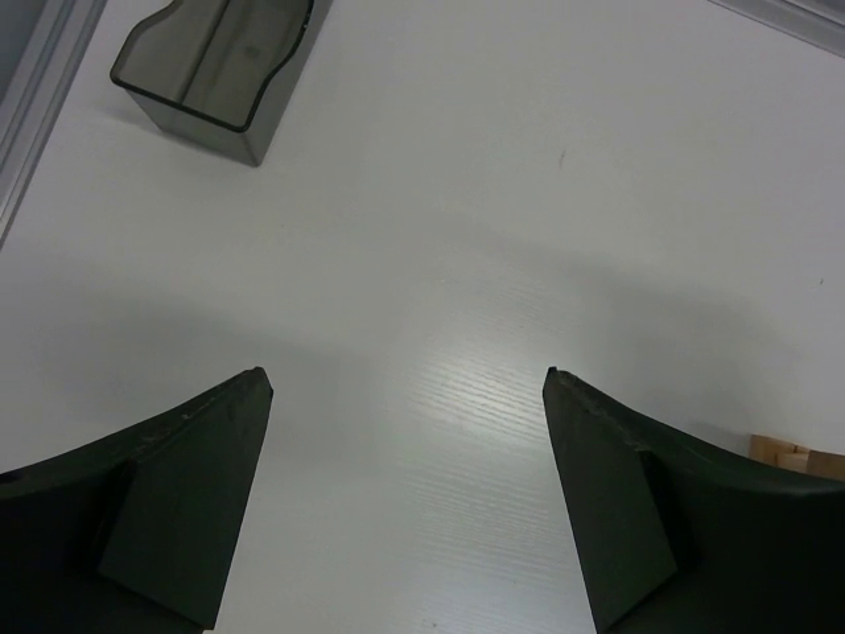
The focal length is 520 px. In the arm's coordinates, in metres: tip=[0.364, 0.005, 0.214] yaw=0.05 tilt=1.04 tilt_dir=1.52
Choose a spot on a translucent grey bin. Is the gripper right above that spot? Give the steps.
Translucent grey bin: at (209, 66)
Where the gripper would land: (365, 393)
Offset right in the picture ≈ -0.110 m
Offset up in the picture ≈ 0.225 m
Picture right, in the arm's axes = (cos(yaw), sin(yaw)) = (cos(0.05), sin(0.05)) = (0.999, 0.050)
Picture up, in the arm's axes = (-sin(yaw), cos(yaw)) = (-0.050, 0.999)
Move = offset right × picture right + offset up × picture up = -0.110 × (0.999, 0.050) + 0.225 × (-0.050, 0.999) = (-0.121, 0.219) m
New position = tip + move = (0.364, 0.005) + (-0.121, 0.219) = (0.243, 0.224) m
Distance to move = √((-0.121)² + 0.219²) = 0.250 m
Lined up (within 0.02 m)? 0.250 ≥ 0.02, so no
